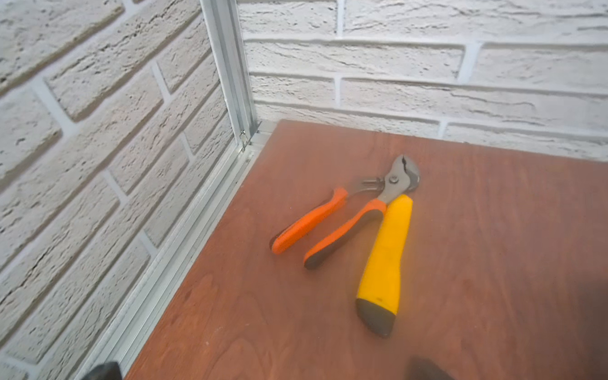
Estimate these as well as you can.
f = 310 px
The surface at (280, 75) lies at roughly 47.3 centimetres from the camera.
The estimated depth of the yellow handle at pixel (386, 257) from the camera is 30.6 centimetres.
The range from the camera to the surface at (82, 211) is 27.0 centimetres.
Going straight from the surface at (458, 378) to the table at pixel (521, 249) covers 14.3 centimetres.
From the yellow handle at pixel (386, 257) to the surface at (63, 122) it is 31.3 centimetres.
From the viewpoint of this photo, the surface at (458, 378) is 25.3 centimetres away.
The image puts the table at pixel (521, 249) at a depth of 32.6 centimetres.
